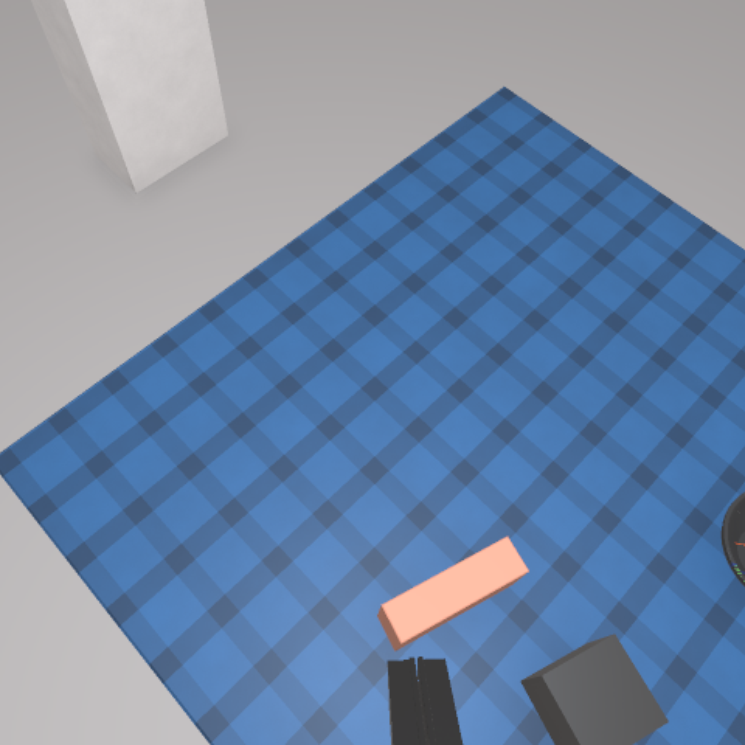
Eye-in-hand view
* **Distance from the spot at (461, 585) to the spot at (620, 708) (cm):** 10.7
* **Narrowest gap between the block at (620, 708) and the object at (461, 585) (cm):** 5.2
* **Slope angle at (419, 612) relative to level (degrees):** 0
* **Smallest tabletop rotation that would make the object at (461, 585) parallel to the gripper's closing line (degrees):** 26
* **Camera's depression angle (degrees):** 63
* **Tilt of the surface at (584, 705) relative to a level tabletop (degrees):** 0
